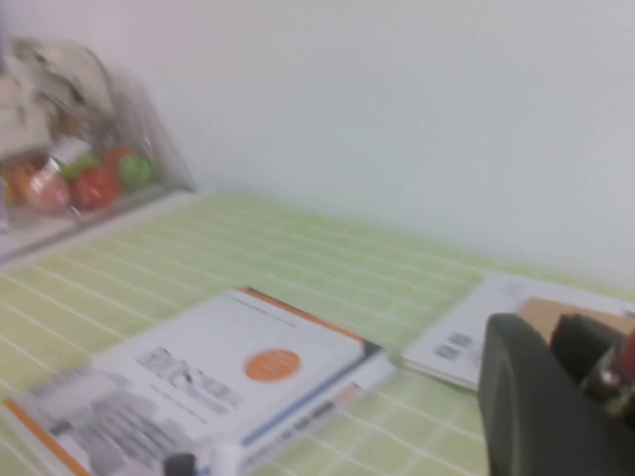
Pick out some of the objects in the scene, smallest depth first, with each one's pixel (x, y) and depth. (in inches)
1. white book: [227, 383]; 20.5 in
2. white book: [450, 350]; 22.9 in
3. beige cloth bag: [47, 84]; 43.5 in
4. green apple: [71, 171]; 43.8 in
5. green apple: [134, 171]; 47.5 in

